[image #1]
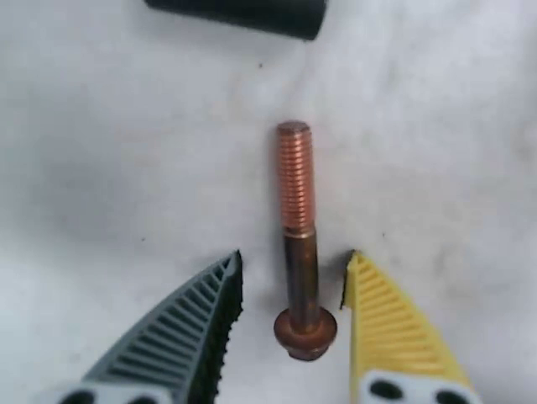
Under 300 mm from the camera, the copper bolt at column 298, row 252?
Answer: Yes.
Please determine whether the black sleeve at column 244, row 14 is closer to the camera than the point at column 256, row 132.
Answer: Yes.
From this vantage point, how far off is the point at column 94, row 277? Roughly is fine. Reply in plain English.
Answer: It's roughly 126 mm from the lens.
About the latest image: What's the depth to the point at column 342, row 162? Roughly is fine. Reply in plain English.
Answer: 107 mm.
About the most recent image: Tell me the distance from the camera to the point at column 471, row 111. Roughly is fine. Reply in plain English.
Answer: Estimated at 100 mm.
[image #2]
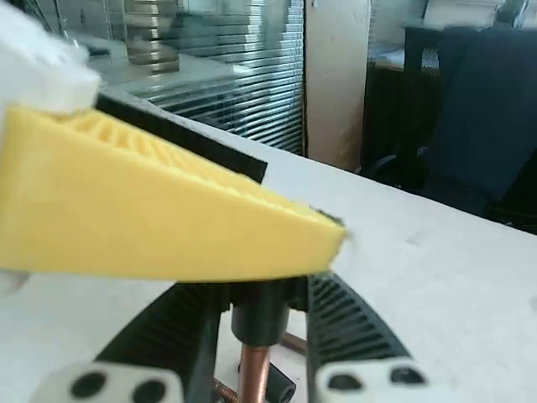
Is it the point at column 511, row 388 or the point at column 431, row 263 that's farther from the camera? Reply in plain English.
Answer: The point at column 431, row 263, I'd say.
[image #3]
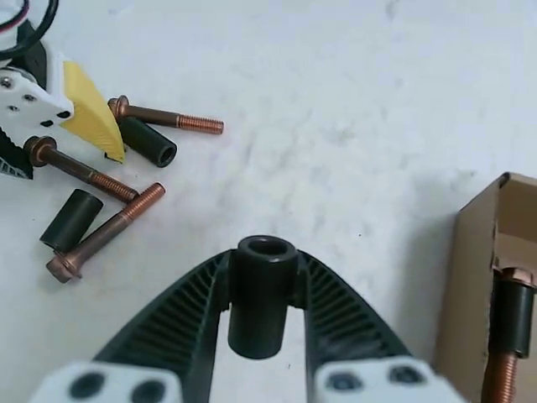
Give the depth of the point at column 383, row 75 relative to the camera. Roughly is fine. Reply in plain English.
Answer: Close to 282 mm.
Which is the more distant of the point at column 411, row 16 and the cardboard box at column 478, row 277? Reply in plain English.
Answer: The point at column 411, row 16 is the more distant one.
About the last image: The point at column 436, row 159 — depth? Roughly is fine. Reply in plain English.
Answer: Roughly 254 mm.
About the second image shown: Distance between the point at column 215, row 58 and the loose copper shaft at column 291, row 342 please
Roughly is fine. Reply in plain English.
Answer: Roughly 1310 mm.
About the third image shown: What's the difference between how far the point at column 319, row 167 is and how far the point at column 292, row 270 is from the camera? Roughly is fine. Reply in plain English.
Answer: My estimate is 127 mm.
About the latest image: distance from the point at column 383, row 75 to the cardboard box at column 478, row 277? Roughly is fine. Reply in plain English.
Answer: Best guess: 165 mm.
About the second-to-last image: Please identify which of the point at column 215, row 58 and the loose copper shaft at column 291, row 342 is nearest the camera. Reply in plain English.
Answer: It's the loose copper shaft at column 291, row 342.
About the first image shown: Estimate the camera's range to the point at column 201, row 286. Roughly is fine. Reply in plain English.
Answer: It's roughly 107 mm from the lens.
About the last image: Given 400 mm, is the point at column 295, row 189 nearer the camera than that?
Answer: Yes.
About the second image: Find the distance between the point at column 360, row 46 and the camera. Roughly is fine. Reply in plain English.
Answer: The point at column 360, row 46 sits about 1742 mm away.
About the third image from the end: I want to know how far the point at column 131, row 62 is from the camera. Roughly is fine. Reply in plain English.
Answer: Estimated at 96 mm.
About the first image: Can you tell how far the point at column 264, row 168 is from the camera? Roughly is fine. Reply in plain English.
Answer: Close to 108 mm.
